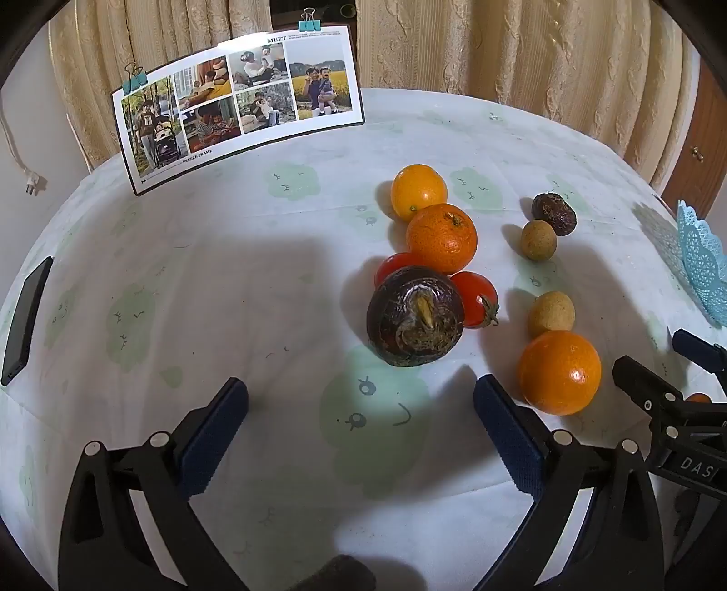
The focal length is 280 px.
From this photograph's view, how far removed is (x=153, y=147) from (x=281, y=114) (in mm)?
153

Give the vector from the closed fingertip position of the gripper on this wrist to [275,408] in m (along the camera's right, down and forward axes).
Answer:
(-0.036, 0.010, -0.022)

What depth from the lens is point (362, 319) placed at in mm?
134

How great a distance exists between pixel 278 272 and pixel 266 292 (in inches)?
0.57

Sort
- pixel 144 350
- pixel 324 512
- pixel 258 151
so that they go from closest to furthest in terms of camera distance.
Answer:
1. pixel 324 512
2. pixel 144 350
3. pixel 258 151

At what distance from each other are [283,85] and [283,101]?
0.065ft

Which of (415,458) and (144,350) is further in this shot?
(144,350)

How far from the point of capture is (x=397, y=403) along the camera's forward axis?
0.110m

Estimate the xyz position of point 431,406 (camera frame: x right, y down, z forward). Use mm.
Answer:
(29, 44, 109)

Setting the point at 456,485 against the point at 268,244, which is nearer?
the point at 456,485

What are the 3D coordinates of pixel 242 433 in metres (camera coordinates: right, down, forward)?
(-0.050, 0.056, 0.101)

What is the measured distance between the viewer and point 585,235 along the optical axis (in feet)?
0.576

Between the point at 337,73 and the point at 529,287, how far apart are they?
1.006 ft

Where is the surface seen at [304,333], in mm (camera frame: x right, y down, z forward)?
(-27, 15, 130)

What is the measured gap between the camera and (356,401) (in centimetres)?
11.1

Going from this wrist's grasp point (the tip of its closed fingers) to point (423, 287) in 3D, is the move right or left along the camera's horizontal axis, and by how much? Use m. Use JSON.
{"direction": "right", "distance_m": 0.022}

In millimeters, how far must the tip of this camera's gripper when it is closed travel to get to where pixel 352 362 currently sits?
13

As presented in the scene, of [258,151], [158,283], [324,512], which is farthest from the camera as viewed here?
[258,151]

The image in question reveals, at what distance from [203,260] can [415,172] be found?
0.482 ft

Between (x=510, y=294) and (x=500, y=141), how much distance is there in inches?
10.04

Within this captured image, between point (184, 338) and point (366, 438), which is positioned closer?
point (366, 438)

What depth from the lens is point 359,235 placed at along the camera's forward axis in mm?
169

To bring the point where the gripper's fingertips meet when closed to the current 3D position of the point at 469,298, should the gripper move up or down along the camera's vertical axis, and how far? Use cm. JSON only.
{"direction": "up", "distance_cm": 3.6}

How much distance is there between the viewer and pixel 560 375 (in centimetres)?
8.5

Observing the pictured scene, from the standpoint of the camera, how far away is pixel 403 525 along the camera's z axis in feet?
0.263

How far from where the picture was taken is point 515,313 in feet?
0.441

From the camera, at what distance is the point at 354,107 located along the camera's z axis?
0.922 ft
